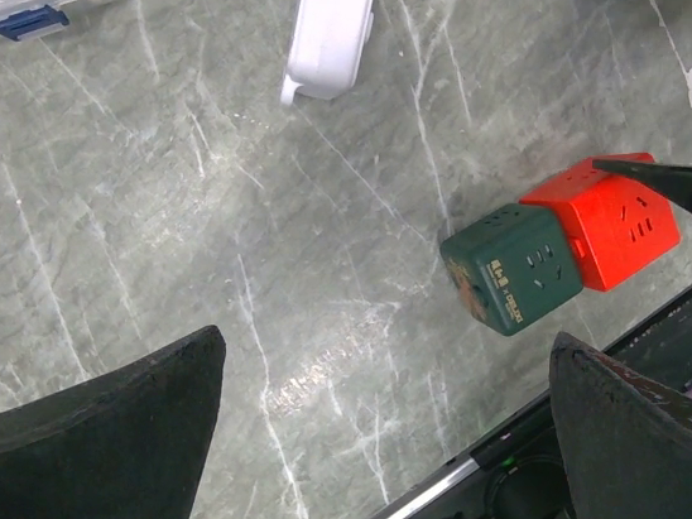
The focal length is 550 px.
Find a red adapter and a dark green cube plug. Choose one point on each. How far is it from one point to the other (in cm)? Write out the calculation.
Red adapter: at (616, 217), depth ~ 30.0 cm
Dark green cube plug: at (509, 260), depth ~ 29.7 cm
Offset across the image ~ 6.5 cm
Depth offset = 30.0 - 29.7 = 0.3 cm
Distance = sqrt(offset across the image**2 + depth offset**2) = sqrt(6.5**2 + 0.3**2) = 6.5 cm
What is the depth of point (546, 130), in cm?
34.8
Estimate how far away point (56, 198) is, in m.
0.30
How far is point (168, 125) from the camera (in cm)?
30.4
